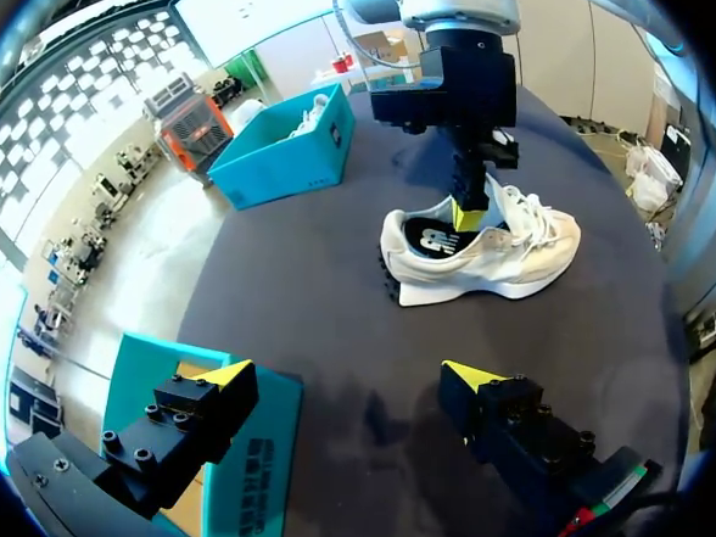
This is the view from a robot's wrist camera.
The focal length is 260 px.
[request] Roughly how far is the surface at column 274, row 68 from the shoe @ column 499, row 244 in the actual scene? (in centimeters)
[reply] Best guess: 279.8 cm.
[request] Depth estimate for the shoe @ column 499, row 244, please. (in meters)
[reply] About 0.241 m from the camera.
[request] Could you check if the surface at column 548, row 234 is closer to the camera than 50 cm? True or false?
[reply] True
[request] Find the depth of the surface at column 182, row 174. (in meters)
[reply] The depth is 3.905 m.
